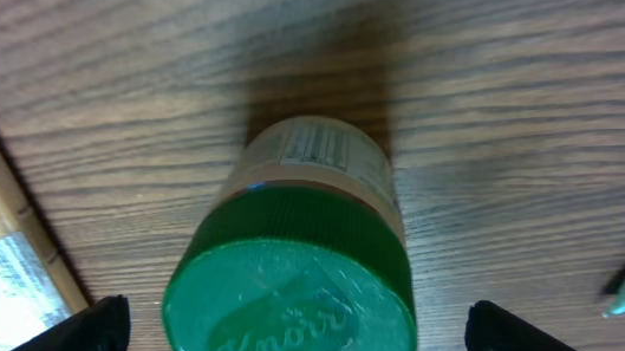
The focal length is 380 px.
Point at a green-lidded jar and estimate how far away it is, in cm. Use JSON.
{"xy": [288, 317], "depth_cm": 9.2}
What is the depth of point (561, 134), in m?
0.15
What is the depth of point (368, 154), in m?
0.13
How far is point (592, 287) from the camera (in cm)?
17.6
